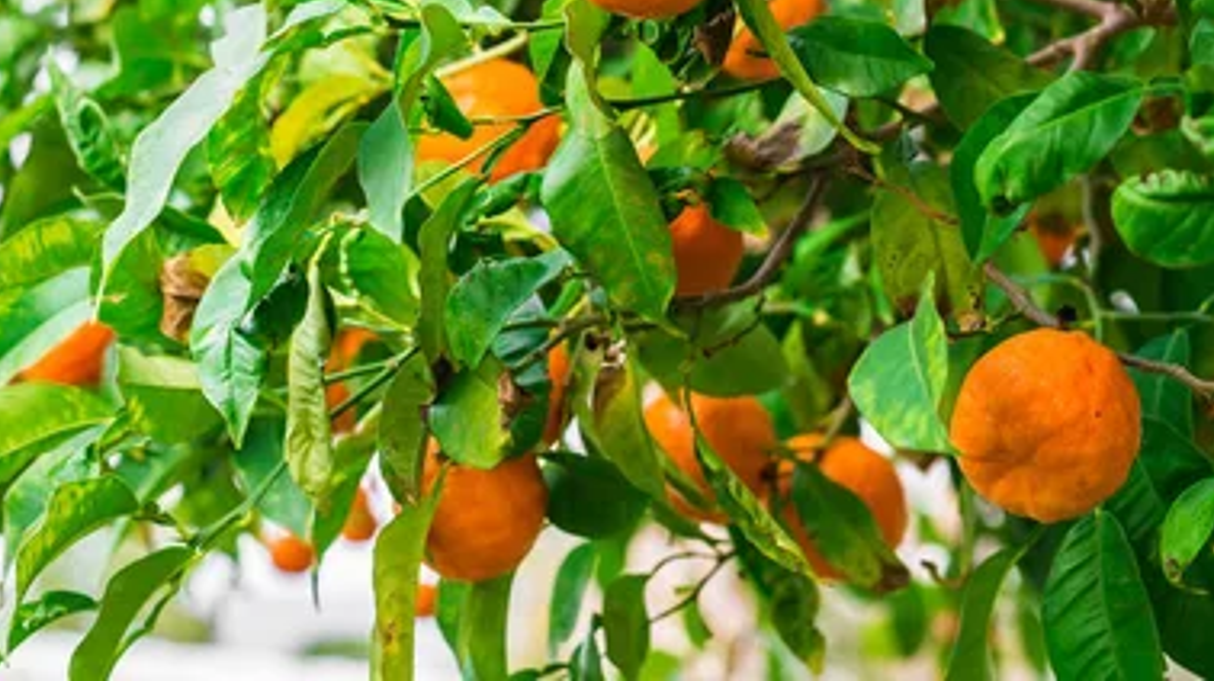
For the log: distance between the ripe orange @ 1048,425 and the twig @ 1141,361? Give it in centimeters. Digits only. 7.4
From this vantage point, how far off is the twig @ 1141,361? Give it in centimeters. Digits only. 110.9
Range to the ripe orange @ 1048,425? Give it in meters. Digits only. 1.050
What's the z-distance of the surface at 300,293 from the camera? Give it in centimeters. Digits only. 112.0
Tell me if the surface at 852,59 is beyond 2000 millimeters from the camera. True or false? false
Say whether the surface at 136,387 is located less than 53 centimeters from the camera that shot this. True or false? false
